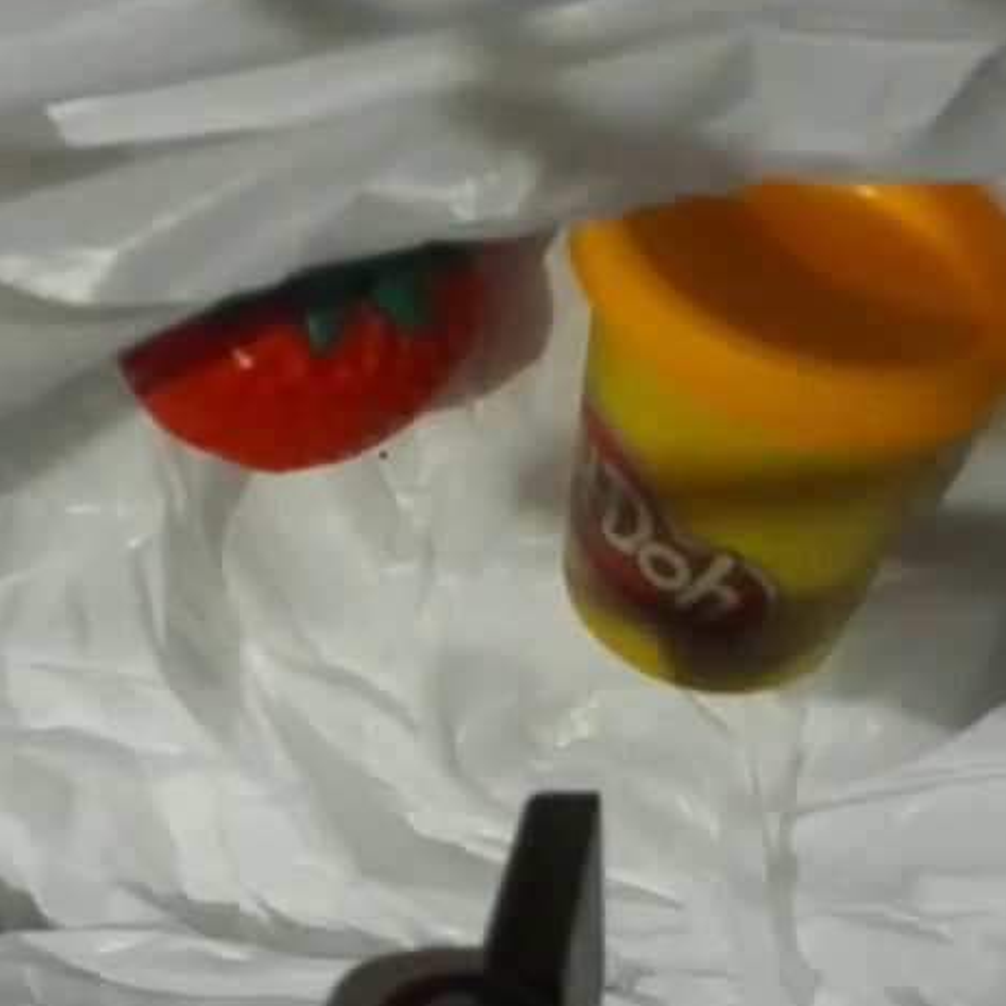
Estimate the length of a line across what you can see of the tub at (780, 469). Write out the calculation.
Physical size ~ 4.3 cm
Edges: (581, 435), (976, 440)
Size in the image = sqrt((976 - 581)**2 + (440 - 435)**2) = 395 px
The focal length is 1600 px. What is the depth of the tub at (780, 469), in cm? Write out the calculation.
Depth = focal length * physical size / size in the image = 1600 * 4.3 / 395 = 17.4 cm
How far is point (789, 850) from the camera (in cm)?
25.2
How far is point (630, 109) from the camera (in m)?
0.12
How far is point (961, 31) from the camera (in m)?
0.12
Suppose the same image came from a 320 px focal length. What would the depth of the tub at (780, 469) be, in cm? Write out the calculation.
Depth = focal length * physical size / size in the image = 320 * 4.3 / 395 = 3.5 cm
